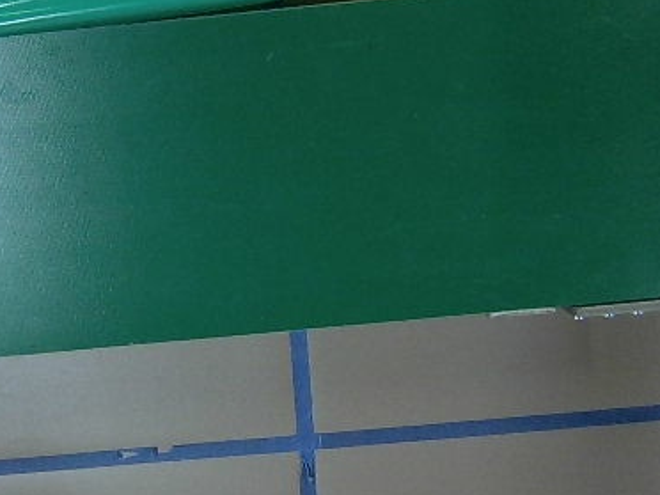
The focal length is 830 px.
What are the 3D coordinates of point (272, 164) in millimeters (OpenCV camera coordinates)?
(-27, -38, 380)

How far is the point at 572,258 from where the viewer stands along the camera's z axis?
0.399 meters

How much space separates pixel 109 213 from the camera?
37.8 cm

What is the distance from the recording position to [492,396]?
1.609 ft

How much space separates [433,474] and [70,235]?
26.0 centimetres

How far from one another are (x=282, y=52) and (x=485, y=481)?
286mm

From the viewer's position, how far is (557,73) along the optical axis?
0.382 metres

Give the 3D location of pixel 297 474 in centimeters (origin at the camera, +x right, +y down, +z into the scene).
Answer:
(-2.0, 13.5, 49.1)

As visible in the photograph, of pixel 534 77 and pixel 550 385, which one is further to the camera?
pixel 550 385

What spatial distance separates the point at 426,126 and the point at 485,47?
43 millimetres

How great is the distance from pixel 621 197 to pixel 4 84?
28.8 centimetres

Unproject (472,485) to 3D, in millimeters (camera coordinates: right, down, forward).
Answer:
(84, 142, 502)

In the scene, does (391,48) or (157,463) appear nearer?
(391,48)

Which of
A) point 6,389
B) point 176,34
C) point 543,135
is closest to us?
point 176,34

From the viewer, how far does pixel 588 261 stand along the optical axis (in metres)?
0.400

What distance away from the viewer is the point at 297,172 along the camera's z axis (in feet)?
1.252

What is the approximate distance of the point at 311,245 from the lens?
388 mm

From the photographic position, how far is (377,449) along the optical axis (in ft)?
1.614

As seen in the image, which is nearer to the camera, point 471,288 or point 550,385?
point 471,288

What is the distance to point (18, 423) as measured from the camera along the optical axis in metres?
0.469

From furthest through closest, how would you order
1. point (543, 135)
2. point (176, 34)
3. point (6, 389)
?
point (6, 389), point (543, 135), point (176, 34)

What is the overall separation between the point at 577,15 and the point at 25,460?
1.251 feet
